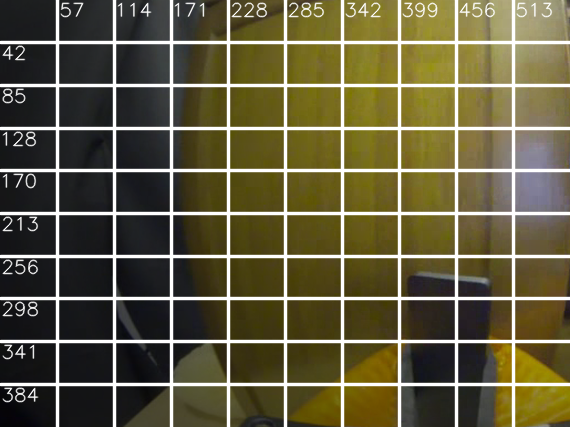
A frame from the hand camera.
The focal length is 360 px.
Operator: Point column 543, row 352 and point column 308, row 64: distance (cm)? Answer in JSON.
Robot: {"value_cm": 21.4}
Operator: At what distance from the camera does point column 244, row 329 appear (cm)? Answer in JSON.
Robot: {"value_cm": 27.4}
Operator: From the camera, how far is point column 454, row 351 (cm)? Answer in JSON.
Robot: {"value_cm": 11.3}
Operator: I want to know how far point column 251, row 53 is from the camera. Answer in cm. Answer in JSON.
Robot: {"value_cm": 22.2}
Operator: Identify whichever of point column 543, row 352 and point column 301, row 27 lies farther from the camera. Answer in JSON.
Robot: {"value": "point column 301, row 27"}
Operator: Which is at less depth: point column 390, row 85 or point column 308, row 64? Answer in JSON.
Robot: {"value": "point column 390, row 85"}
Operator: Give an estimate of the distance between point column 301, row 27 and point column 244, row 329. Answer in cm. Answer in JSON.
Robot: {"value_cm": 24.7}
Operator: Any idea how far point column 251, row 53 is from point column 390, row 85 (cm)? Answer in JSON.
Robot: {"value_cm": 11.2}
